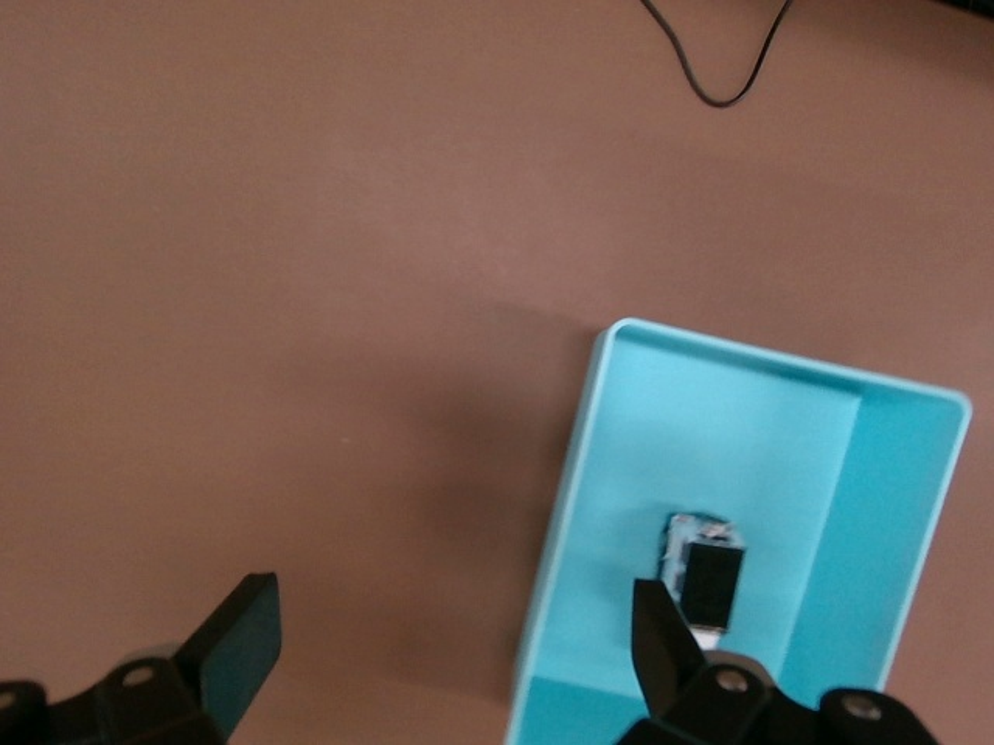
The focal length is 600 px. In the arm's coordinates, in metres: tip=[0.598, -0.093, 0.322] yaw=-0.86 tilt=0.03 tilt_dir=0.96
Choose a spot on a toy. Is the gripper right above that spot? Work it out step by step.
Toy: at (707, 571)
Spot straight below the gripper: (487, 415)
Offset right in the image ≈ 0.162 m
Offset up in the image ≈ -0.112 m
Image right, in the arm's axes = (cos(yaw), sin(yaw)) = (cos(-0.86), sin(-0.86)) = (0.652, -0.758)
Image up, in the arm's axes = (-sin(yaw), cos(yaw)) = (0.758, 0.652)
Move = offset right × image right + offset up × image up = 0.162 × (0.652, -0.758) + (-0.112) × (0.758, 0.652) = (0.021, -0.196) m
New position = tip + move = (0.598, -0.093) + (0.021, -0.196) = (0.619, -0.289) m
Length of the move = √(0.021² + (-0.196)²) = 0.197 m
Lined up (within 0.02 m)? 0.197 ≥ 0.02, so no
